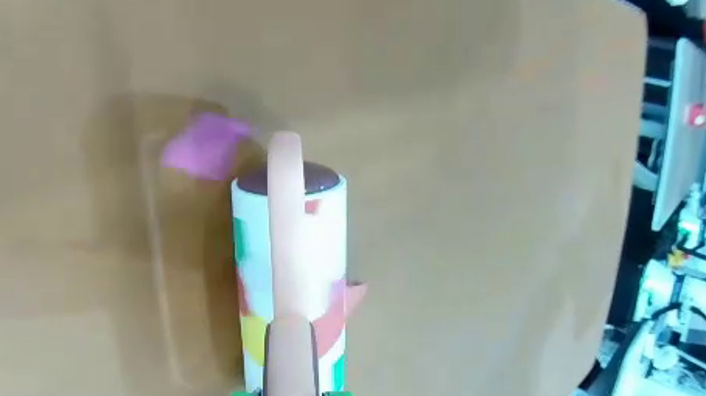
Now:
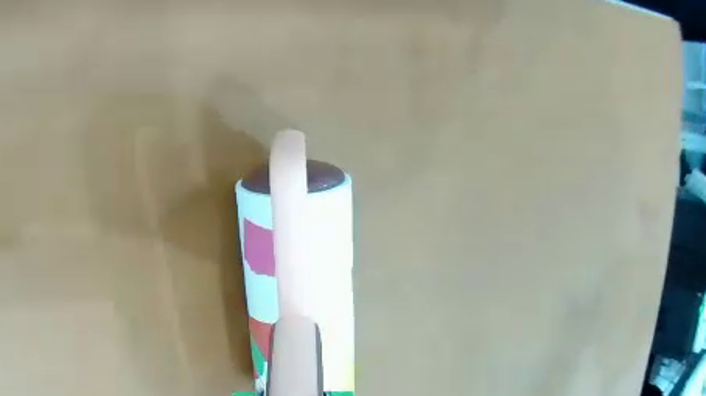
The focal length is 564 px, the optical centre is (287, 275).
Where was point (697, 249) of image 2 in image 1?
[639, 225]
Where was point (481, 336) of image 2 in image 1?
[508, 257]
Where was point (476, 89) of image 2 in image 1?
[520, 51]
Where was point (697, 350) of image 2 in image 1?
[638, 319]
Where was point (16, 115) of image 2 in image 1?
[261, 9]
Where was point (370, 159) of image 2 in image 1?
[460, 94]
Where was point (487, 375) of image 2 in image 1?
[509, 293]
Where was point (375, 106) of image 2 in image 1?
[465, 54]
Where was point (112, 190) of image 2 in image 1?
[315, 85]
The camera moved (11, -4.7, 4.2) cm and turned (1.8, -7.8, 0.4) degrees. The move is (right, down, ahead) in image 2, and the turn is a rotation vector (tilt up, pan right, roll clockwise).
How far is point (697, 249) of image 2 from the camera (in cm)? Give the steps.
Same point in image 1: (639, 225)
Lens distortion: too large to triangulate
Depth ≈ 141.5 cm
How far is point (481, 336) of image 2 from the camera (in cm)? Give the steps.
Same point in image 1: (508, 257)
Lens distortion: too large to triangulate
Depth ≈ 38.4 cm
